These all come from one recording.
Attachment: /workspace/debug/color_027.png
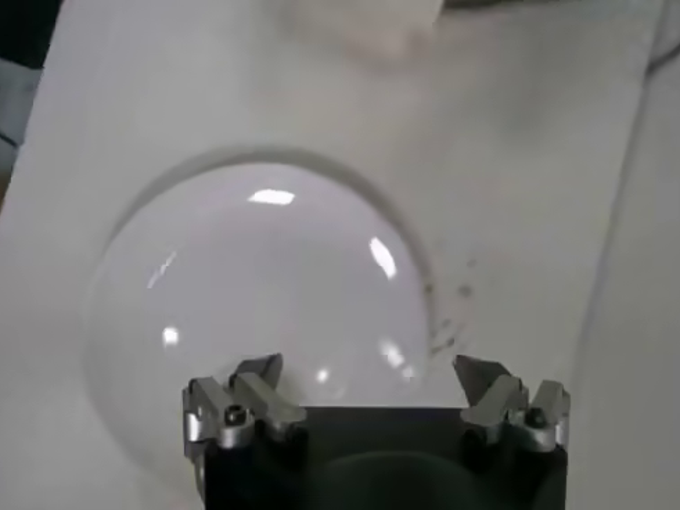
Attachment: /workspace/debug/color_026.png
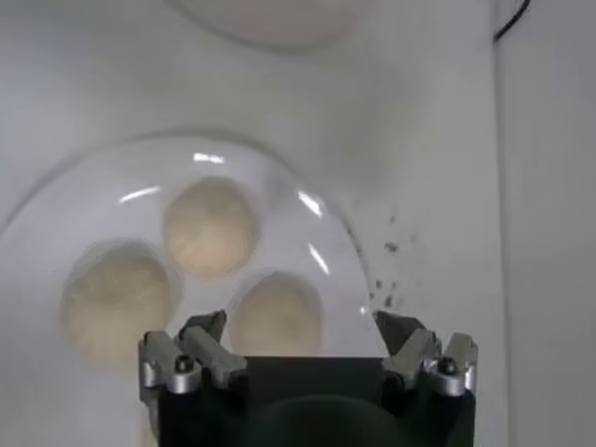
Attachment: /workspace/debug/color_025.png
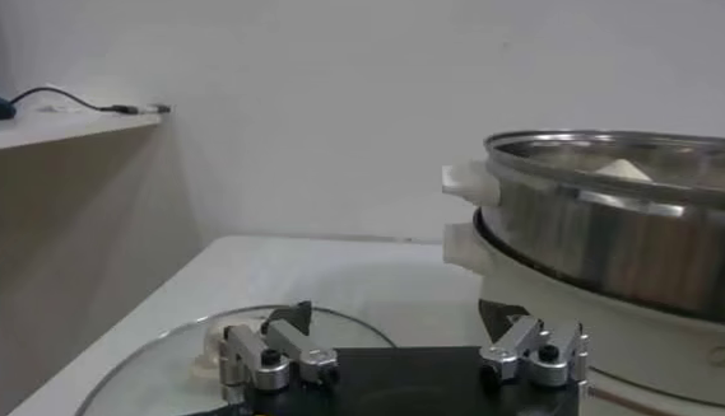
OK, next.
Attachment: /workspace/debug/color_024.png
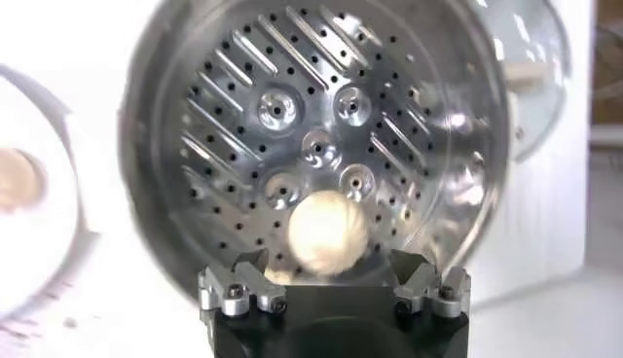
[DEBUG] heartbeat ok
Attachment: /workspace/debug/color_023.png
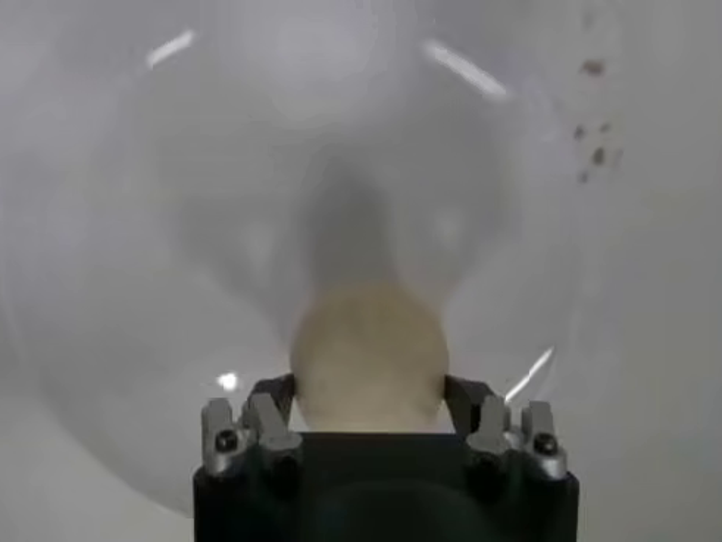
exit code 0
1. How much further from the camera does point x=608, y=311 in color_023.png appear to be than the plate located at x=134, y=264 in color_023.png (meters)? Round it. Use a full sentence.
Along the optical axis, point x=608, y=311 in color_023.png is offset behind the plate located at x=134, y=264 in color_023.png by 0.05 m.
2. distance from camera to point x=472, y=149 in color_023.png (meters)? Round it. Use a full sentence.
The estimated depth of point x=472, y=149 in color_023.png from the camera is 0.29 m.
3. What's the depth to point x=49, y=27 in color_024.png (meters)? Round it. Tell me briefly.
The depth of point x=49, y=27 in color_024.png is 0.38 m.
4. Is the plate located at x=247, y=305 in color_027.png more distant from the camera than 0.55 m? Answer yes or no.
no
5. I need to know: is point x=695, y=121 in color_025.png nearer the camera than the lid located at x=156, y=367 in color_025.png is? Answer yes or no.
no
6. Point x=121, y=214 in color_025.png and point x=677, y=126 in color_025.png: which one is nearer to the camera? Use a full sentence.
Of point x=121, y=214 in color_025.png and point x=677, y=126 in color_025.png, the camera is closer to point x=677, y=126 in color_025.png.
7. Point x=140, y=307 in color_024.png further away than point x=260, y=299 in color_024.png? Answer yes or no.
yes
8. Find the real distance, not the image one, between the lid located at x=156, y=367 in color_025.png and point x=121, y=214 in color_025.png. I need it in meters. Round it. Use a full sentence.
The lid located at x=156, y=367 in color_025.png and point x=121, y=214 in color_025.png are 0.48 m apart.
